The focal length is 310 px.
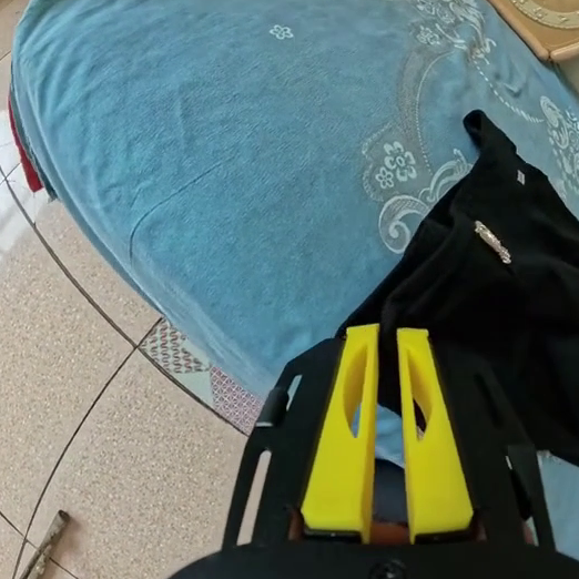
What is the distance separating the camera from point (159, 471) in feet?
1.991

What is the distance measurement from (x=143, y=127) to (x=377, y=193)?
0.181 meters

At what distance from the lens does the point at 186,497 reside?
1.991 ft

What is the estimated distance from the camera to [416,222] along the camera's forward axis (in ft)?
0.809

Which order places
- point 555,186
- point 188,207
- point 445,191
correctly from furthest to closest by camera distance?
point 555,186, point 445,191, point 188,207

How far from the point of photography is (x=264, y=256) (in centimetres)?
20.5

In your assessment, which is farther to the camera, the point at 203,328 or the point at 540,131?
the point at 540,131

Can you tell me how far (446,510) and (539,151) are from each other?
531 millimetres

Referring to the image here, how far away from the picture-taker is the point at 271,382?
0.225m

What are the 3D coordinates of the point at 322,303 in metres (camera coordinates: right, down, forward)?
(0.022, 0.009, 0.209)

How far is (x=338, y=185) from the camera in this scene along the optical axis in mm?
228

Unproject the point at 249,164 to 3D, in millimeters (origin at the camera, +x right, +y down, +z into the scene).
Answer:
(-31, -85, 212)

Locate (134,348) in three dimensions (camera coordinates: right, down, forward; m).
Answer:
(-0.344, 0.114, 0.653)

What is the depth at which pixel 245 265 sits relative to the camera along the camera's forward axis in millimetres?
204

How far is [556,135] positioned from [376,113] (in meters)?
0.428

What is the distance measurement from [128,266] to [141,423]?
1.770 feet

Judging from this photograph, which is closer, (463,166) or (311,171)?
(311,171)

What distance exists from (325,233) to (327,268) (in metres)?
0.025

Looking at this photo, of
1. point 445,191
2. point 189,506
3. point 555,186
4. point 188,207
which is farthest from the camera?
point 189,506

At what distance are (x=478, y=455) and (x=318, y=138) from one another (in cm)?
23.6

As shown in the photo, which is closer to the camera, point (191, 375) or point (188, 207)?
point (188, 207)

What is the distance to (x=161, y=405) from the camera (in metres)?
0.642

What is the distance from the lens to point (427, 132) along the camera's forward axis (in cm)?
27.4
